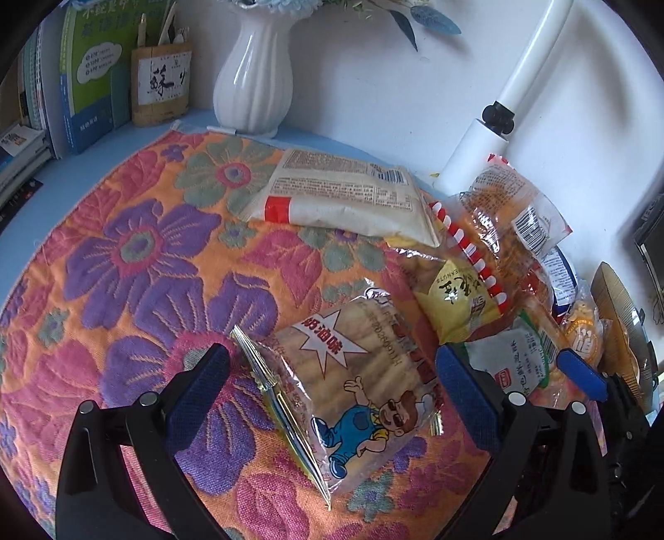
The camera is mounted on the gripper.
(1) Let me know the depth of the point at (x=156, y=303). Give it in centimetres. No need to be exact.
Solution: 12 cm
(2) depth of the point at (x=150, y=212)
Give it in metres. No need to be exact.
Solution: 0.15 m
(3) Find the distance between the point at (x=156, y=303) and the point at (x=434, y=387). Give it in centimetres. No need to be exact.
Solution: 15 cm
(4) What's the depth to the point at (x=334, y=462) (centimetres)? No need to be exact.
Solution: 8 cm
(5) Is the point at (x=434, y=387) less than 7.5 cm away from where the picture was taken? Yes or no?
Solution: no
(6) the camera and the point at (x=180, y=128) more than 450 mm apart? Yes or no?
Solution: no
